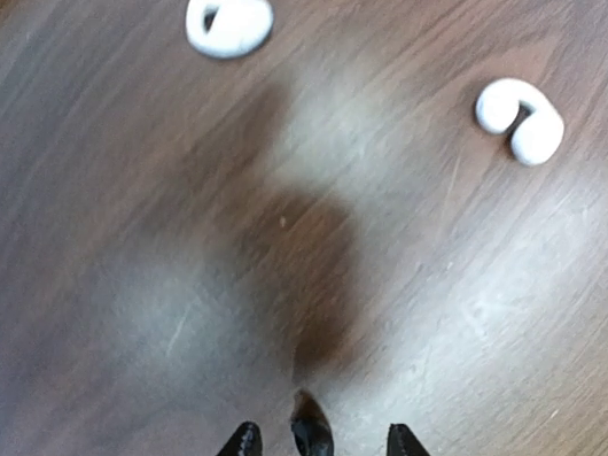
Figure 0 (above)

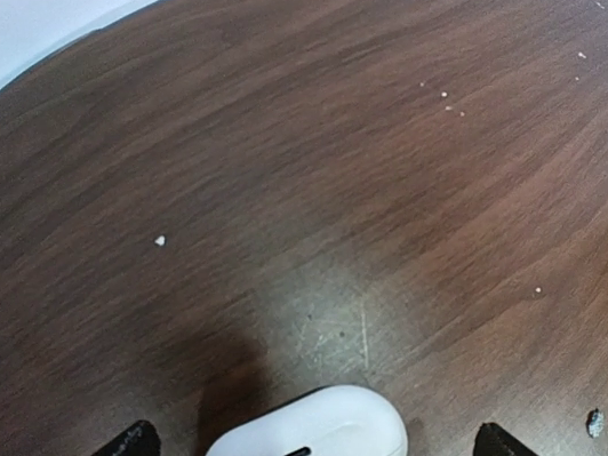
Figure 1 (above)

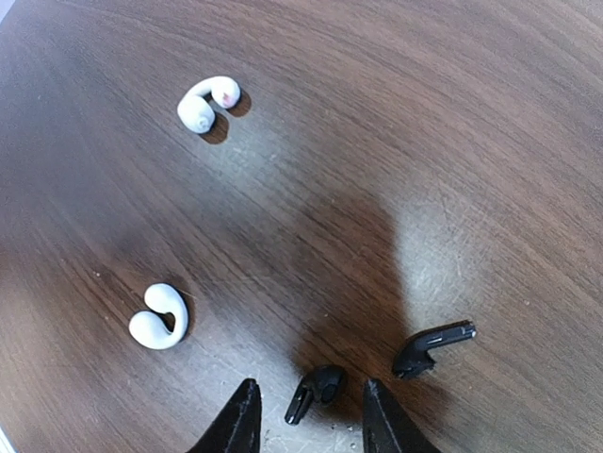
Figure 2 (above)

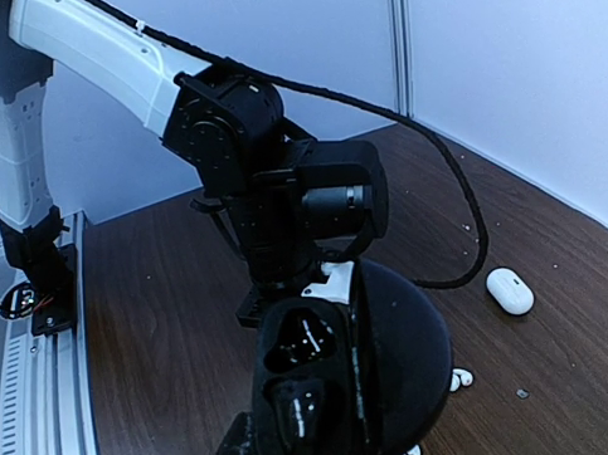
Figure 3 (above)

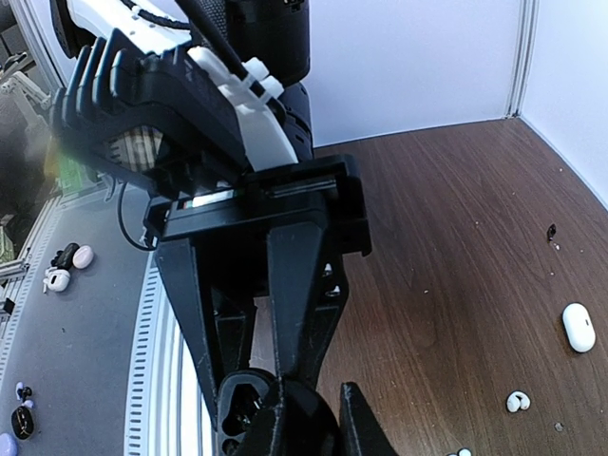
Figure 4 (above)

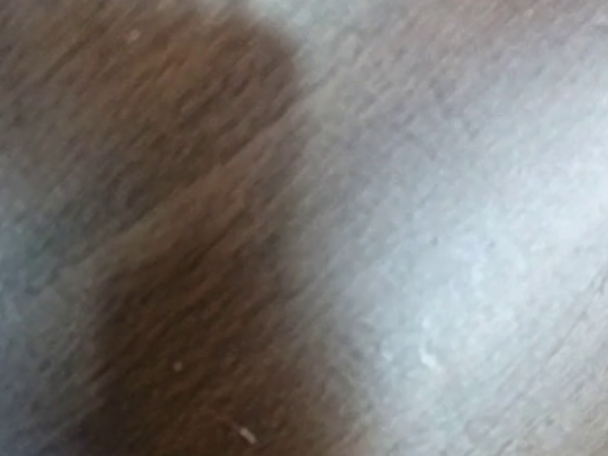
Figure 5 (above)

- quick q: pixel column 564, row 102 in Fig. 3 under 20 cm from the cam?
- No
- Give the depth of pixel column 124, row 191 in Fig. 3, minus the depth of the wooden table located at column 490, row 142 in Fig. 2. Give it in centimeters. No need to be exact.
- 66 cm
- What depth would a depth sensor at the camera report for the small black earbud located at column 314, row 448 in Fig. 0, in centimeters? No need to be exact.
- 12 cm
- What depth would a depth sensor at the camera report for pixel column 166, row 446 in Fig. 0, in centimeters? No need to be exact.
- 12 cm
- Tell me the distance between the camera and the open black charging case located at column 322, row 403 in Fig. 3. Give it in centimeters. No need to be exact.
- 7 cm
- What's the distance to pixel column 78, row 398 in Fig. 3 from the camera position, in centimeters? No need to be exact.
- 41 cm
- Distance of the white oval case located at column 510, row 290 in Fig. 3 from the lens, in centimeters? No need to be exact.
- 44 cm
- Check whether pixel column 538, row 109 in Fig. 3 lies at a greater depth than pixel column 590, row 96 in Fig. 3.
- Yes
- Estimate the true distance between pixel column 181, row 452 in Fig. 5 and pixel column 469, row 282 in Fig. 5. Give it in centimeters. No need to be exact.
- 4 cm
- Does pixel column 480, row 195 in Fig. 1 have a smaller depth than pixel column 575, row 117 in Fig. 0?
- No
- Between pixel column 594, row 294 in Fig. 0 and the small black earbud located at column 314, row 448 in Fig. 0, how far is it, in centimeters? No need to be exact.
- 11 cm
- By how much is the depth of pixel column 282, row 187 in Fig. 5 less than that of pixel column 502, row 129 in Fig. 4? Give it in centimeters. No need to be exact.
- 53 cm
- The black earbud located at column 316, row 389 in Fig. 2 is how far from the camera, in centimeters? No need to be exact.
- 11 cm
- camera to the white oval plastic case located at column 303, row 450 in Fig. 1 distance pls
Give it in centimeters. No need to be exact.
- 10 cm
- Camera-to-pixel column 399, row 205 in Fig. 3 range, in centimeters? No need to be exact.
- 64 cm
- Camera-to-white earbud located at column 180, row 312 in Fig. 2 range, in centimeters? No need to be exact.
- 12 cm
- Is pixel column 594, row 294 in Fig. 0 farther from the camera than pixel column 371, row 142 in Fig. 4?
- No
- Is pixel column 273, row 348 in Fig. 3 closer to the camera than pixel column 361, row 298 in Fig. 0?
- Yes
